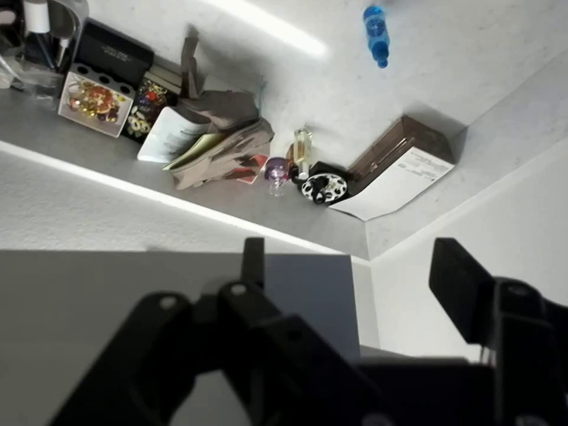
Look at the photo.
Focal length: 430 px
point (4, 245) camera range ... 0.633 meters.
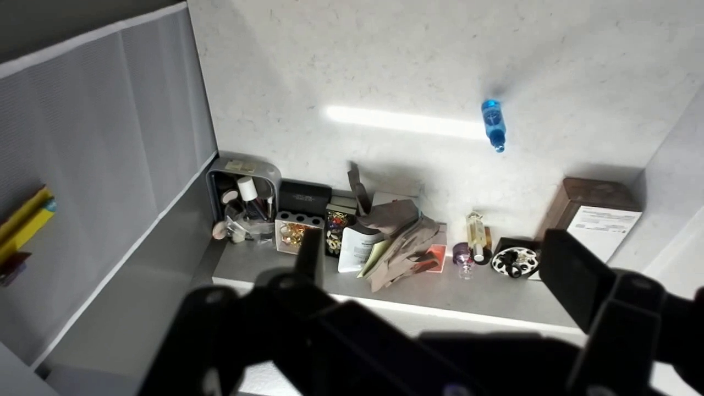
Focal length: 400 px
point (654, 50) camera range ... 0.608 meters.
